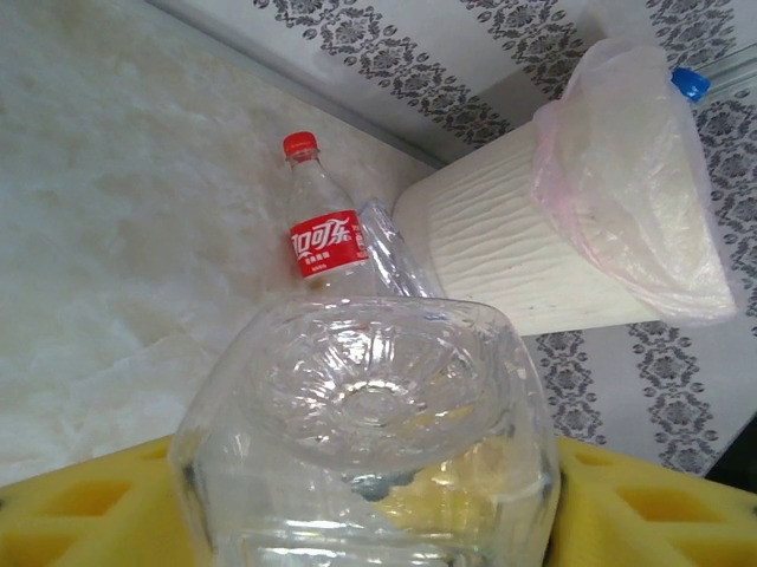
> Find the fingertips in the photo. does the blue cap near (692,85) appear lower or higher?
In the photo, the blue cap near (692,85) appears higher than the fingertips.
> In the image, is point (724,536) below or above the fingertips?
In the image, point (724,536) is below the fingertips.
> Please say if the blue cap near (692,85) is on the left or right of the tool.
Confirmed: right.
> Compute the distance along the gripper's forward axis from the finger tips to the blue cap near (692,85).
Still 33.4 centimeters.
